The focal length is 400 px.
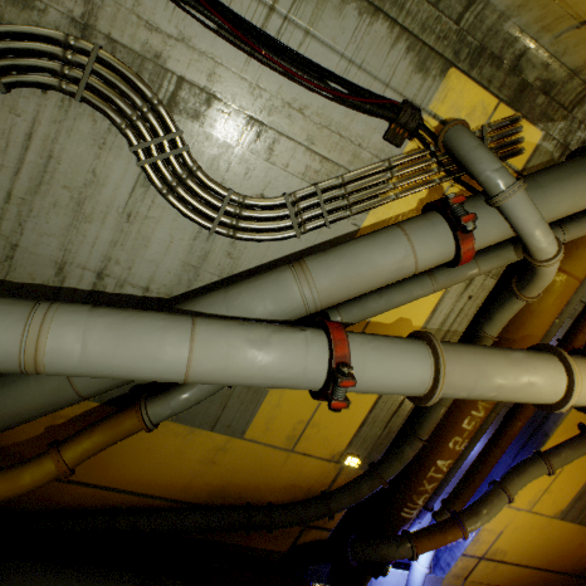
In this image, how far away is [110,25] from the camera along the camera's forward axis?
2908mm

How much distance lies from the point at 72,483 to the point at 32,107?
3837mm

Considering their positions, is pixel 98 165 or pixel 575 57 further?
pixel 575 57

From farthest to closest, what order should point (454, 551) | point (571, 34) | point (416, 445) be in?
point (454, 551) > point (416, 445) > point (571, 34)

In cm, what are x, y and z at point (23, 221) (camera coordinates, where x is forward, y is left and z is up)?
(336, 229, 61)

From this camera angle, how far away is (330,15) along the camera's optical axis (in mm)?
3190

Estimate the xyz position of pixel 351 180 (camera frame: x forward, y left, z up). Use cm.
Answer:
(375, -56, 108)

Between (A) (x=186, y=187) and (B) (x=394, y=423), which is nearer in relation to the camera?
(A) (x=186, y=187)

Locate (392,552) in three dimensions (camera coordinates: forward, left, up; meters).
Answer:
(5.19, -1.21, -3.11)

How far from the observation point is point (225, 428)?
185 inches

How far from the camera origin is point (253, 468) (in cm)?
505

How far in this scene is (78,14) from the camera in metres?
2.84

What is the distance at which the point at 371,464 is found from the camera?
5.32m

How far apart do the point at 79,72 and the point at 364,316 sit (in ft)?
10.5

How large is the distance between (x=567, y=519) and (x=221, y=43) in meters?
8.59

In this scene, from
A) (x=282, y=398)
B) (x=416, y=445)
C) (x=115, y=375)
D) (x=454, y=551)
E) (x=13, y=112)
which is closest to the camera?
(x=115, y=375)

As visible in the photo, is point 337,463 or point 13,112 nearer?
point 13,112

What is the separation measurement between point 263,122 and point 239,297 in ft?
5.09

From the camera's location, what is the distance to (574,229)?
414 centimetres

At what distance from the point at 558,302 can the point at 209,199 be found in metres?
4.10

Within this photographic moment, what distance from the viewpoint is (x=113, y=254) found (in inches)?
143

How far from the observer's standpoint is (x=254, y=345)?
9.86 feet

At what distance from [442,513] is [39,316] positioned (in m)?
6.29
